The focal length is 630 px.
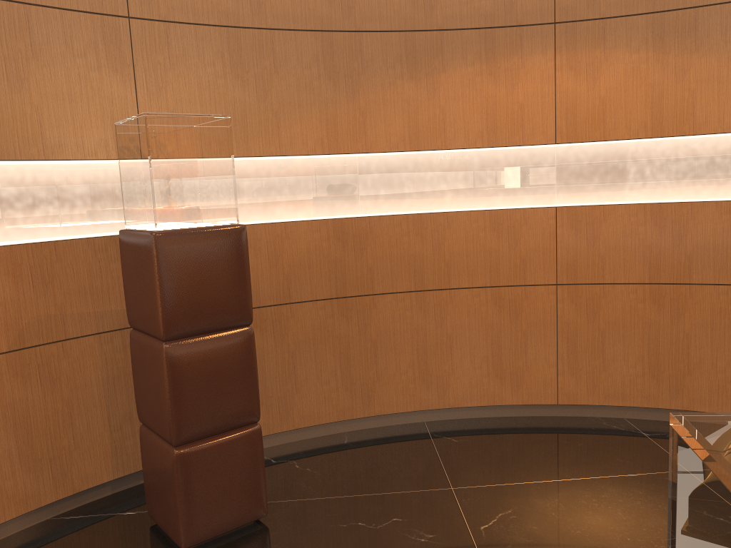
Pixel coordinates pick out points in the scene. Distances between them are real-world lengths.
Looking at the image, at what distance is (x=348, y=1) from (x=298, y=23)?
35 cm

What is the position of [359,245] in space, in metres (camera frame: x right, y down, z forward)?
(-0.04, -0.18, 4.10)

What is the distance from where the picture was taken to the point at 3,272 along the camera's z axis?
304cm

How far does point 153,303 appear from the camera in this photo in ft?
9.06

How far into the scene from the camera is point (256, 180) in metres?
3.84

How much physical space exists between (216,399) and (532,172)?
248 centimetres

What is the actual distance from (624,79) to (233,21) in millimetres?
2408

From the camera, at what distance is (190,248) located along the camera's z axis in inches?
110

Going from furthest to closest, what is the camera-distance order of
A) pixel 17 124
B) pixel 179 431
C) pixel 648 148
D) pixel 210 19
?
pixel 648 148 → pixel 210 19 → pixel 17 124 → pixel 179 431

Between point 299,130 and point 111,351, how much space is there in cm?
169

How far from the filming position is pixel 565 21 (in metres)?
3.96

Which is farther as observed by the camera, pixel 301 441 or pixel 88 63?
pixel 301 441

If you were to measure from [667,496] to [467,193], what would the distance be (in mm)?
2096

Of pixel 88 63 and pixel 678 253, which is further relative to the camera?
pixel 678 253

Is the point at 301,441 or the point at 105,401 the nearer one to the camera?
the point at 105,401

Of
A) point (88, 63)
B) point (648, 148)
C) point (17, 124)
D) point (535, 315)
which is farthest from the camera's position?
point (535, 315)

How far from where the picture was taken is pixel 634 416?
4.27 m

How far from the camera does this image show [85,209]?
10.9 feet

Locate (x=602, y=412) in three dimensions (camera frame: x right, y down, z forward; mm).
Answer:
(1616, 943, 4323)

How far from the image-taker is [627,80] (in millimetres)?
3931

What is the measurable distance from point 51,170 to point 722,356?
403cm

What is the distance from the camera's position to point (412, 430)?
14.0 feet

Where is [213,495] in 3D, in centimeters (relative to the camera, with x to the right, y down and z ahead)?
(-71, 103, 295)
